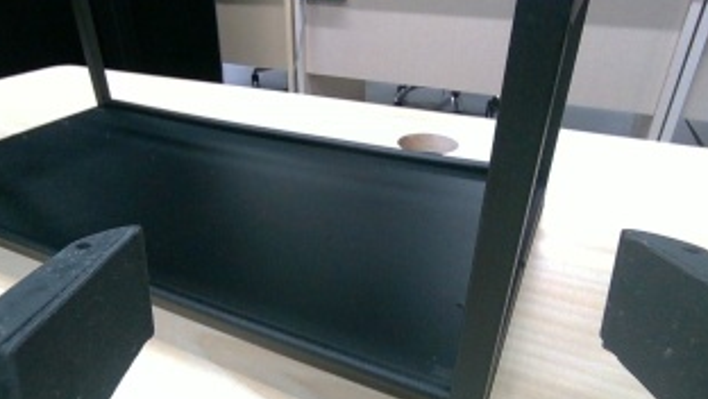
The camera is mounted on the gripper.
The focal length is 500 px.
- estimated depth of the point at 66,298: 0.07 meters
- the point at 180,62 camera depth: 1.59 meters
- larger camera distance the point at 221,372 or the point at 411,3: the point at 411,3
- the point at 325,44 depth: 1.76 meters
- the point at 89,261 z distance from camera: 0.08 meters
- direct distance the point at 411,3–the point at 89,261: 1.59 meters
